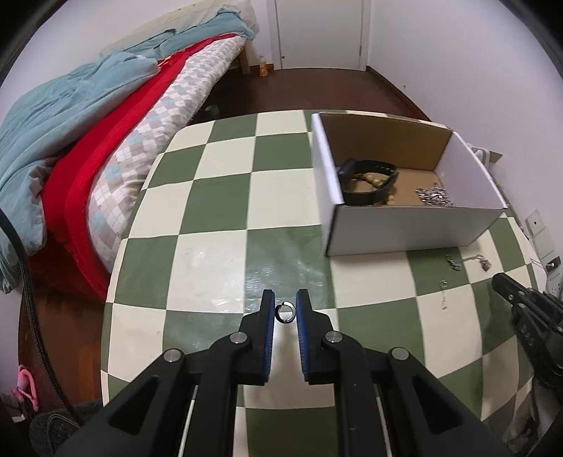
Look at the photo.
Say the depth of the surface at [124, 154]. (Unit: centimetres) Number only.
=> 28.5
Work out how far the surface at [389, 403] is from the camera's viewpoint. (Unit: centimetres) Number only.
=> 5.2
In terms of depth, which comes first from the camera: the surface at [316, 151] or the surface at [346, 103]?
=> surface at [316, 151]
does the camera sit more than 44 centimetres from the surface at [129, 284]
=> no
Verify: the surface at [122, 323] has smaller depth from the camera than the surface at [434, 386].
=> no
